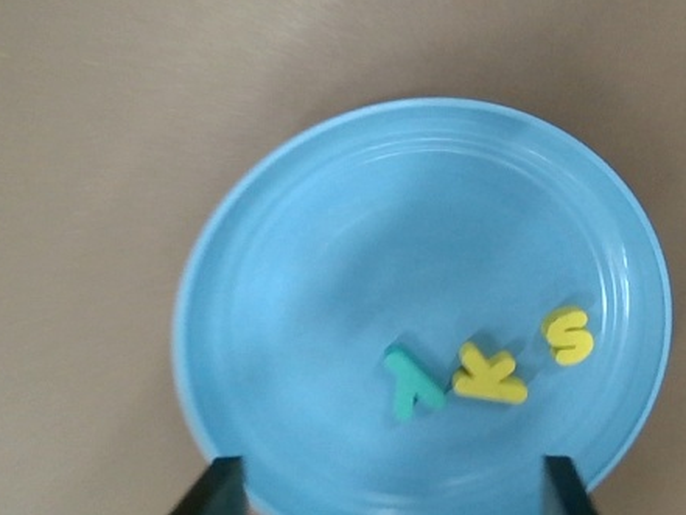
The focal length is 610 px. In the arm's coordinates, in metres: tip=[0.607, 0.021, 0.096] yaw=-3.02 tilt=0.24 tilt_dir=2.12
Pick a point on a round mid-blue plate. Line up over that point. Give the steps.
Round mid-blue plate: pixel (430, 226)
Spot straight below the gripper: (384, 330)
Gap right in the image: about 0.020 m
Gap up in the image: about 0.044 m
Image right, in the arm's axes = (cos(yaw), sin(yaw)) = (cos(-3.02), sin(-3.02)) = (-0.993, -0.121)
Image up, in the arm's axes = (-sin(yaw), cos(yaw)) = (0.121, -0.993)
Move = gap right * image right + gap up * image up = 0.020 * (-0.993, -0.121) + 0.044 * (0.121, -0.993) = (-0.015, -0.046) m
New position = tip + move = (0.607, 0.021) + (-0.015, -0.046) = (0.592, -0.025) m
Length of the move = sqrt((-0.015)^2 + (-0.046)^2) = 0.048 m
Lined up before the move (within 0.02 m)? 0.048 >= 0.02, so no
